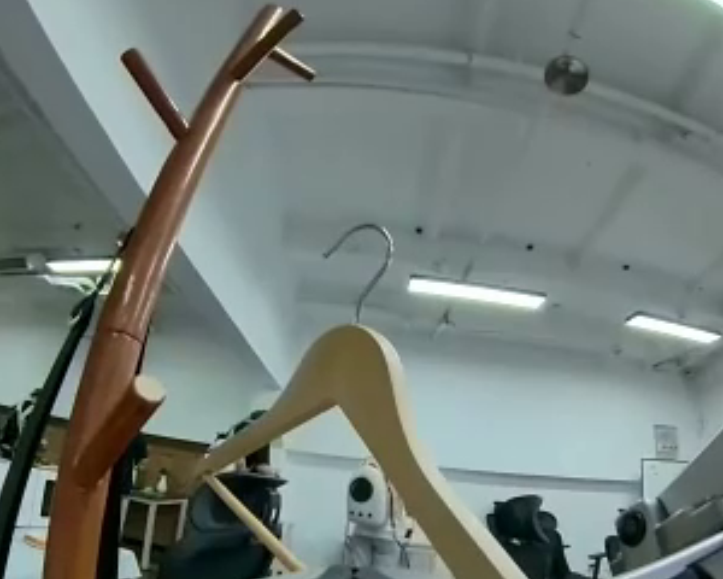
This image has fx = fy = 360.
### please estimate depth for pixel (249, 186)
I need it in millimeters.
2553 millimeters

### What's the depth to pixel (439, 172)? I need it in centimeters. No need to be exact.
280 centimeters

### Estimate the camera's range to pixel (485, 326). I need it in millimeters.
4006 millimeters

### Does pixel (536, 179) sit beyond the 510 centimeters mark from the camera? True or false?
false

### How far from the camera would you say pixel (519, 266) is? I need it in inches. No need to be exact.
132 inches

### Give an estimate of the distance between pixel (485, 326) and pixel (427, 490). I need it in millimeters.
4121 millimeters

